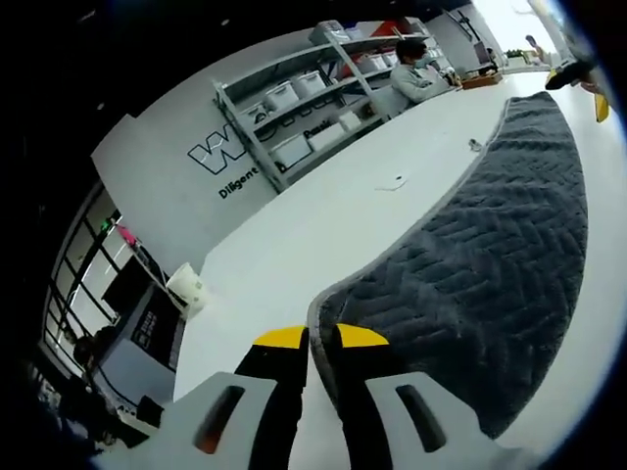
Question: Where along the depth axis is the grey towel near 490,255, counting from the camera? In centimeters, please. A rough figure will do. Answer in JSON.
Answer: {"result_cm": 11}

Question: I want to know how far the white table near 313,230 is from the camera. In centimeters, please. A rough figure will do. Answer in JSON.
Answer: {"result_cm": 35}

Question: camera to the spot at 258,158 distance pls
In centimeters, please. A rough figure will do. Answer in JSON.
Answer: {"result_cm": 225}

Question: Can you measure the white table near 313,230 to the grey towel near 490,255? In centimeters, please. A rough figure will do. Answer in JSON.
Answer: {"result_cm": 27}

